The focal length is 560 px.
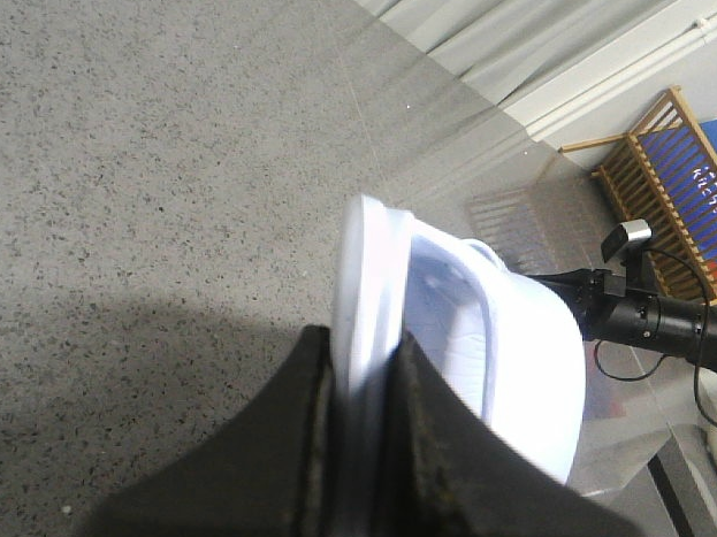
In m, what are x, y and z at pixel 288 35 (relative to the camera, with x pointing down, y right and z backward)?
(-0.215, -0.065, -0.513)

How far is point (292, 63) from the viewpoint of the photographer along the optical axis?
495 millimetres

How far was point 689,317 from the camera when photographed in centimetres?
55.6

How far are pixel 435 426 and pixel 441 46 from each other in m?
0.825

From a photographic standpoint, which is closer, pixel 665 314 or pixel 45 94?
pixel 45 94

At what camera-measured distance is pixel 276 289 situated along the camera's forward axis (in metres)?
0.351

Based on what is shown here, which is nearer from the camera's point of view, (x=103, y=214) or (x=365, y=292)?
(x=365, y=292)

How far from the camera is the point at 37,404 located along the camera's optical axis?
0.219 m

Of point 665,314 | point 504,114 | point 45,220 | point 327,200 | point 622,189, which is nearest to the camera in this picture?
point 45,220

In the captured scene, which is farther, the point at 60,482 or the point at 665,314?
the point at 665,314

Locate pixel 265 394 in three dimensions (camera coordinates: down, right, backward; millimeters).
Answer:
(20, -15, -91)

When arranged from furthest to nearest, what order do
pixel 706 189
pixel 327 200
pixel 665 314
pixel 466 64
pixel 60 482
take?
pixel 706 189 → pixel 466 64 → pixel 665 314 → pixel 327 200 → pixel 60 482

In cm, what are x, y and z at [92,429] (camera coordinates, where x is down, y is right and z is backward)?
(6.4, -10.6, -23.1)

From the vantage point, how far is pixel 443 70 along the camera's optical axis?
864 mm

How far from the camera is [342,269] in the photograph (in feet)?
0.394

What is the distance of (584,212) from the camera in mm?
1222

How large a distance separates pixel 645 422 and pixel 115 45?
85.1 centimetres

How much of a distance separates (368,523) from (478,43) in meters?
0.851

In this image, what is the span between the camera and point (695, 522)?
84.1 cm

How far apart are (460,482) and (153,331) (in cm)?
23.0

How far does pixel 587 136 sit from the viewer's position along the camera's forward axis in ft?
4.091

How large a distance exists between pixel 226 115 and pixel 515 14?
0.589m

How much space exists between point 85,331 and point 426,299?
15.3 cm
